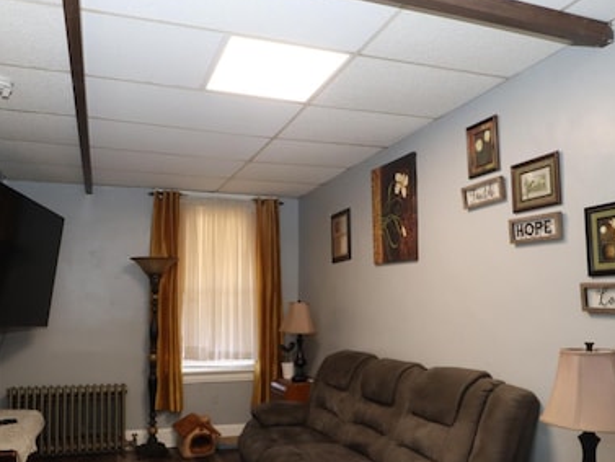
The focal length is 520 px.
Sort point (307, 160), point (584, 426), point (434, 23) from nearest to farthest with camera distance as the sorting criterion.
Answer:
point (584, 426) < point (434, 23) < point (307, 160)

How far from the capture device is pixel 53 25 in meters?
2.09

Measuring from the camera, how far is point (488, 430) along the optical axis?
245 centimetres

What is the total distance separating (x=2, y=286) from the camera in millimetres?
3269

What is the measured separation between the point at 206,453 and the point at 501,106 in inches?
143

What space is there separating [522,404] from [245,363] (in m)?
3.24

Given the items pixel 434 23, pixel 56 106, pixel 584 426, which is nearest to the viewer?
pixel 584 426

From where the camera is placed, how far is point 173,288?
4854mm

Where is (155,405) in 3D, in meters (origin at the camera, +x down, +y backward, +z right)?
(1.62, -4.57, -1.41)

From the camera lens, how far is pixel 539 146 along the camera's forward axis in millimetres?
2627

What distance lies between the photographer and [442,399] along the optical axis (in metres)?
2.76

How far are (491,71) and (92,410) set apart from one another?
4.13 meters

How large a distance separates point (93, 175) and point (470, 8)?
3.47 metres

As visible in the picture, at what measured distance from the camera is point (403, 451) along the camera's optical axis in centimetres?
282

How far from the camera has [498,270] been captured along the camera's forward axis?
2.80 meters

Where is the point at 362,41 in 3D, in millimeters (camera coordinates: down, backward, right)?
(-815, -2366, 230)

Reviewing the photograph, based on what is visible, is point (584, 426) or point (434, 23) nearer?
point (584, 426)

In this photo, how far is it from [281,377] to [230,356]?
584mm

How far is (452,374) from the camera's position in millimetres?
2830

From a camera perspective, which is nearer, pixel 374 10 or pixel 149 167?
pixel 374 10

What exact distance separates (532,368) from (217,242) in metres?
3.33

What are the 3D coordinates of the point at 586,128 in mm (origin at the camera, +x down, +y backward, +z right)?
(-429, -2391, 1181)

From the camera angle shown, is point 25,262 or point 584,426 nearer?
point 584,426
